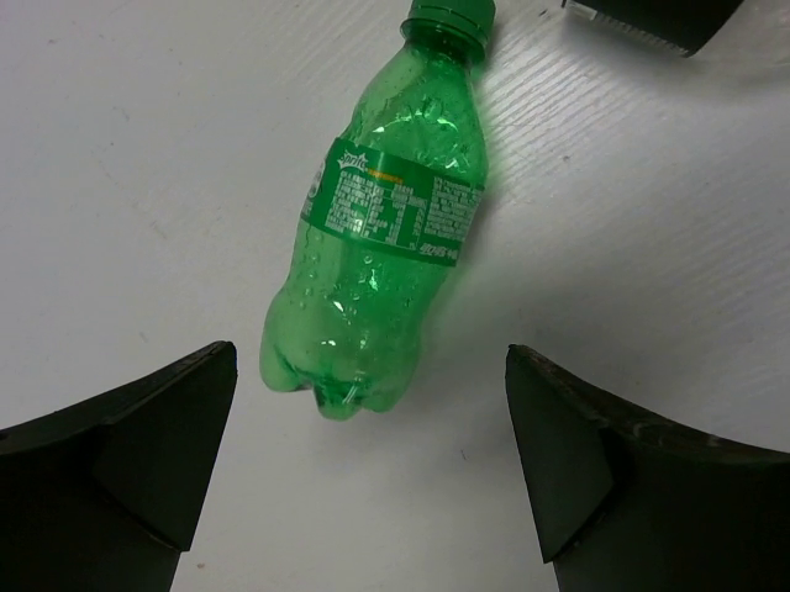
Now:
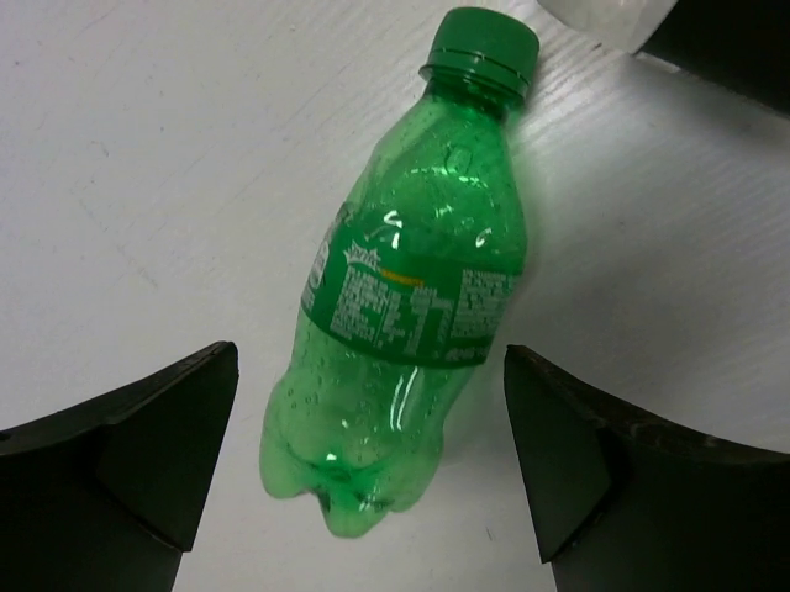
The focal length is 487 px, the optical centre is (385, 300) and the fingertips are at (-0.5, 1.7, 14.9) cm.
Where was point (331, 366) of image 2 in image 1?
[325, 260]
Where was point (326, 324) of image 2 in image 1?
[322, 223]
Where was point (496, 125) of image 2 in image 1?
[462, 67]
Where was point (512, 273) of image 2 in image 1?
[475, 187]
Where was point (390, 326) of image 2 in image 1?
[375, 218]
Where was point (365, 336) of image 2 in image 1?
[354, 227]
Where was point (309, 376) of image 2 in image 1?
[306, 276]
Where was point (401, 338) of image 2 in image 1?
[384, 229]
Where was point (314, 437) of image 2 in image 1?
[309, 329]
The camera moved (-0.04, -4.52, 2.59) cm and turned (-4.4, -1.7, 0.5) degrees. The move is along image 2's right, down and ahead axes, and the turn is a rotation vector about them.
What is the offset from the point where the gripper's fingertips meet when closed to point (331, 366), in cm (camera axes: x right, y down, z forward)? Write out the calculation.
Same point in image 1: (325, 260)
Lens distortion: small
Corrected for the turn = (325, 260) rotated by (4.4, 1.7, -0.5) degrees = (339, 223)
Disparity in y = 223 - 366 = -143 px
Pixels from centre = 223 - 300 = -77 px
Depth = (focal length * move down - pixels from centre * move ahead) / disparity = (487 * (-4.52) - (-77) * 2.59) / (-143) = (-2201.24 - (-199.43)) / (-143) = -2001.81 / (-143) = 14.0 cm
Right of the camera = (x - centre x) * depth / focal length = (331 - 385) * 14.0 / 487 = -1.6 cm
Down from the camera = (y - centre y) * depth / focal length = (366 - 300) * 14.0 / 487 = 1.9 cm
From the fingertips = (right, down, depth) - fingertips = (-1.6, 1.9, 14.0) - (-0.5, 1.7, 14.9) = (-1.1, 0.2, -0.9) cm
Would closing now pinch that exact spot? yes
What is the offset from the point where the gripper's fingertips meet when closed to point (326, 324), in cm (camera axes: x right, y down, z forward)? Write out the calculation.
Same point in image 1: (322, 223)
Lens distortion: small
Corrected for the turn = (322, 223) rotated by (4.4, 1.7, -0.5) degrees = (335, 185)
Disparity in y = 185 - 324 = -139 px
Pixels from centre = 185 - 300 = -115 px
Depth = (focal length * move down - pixels from centre * move ahead) / disparity = (487 * (-4.52) - (-115) * 2.59) / (-139) = (-2201.24 - (-297.85)) / (-139) = -1903.39 / (-139) = 13.7 cm
Right of the camera = (x - centre x) * depth / focal length = (326 - 385) * 13.7 / 487 = -1.7 cm
Down from the camera = (y - centre y) * depth / focal length = (324 - 300) * 13.7 / 487 = 0.7 cm
From the fingertips = (right, down, depth) - fingertips = (-1.7, 0.7, 13.7) - (-0.5, 1.7, 14.9) = (-1.2, -1.0, -1.2) cm
Would closing now pinch that exact spot? maybe
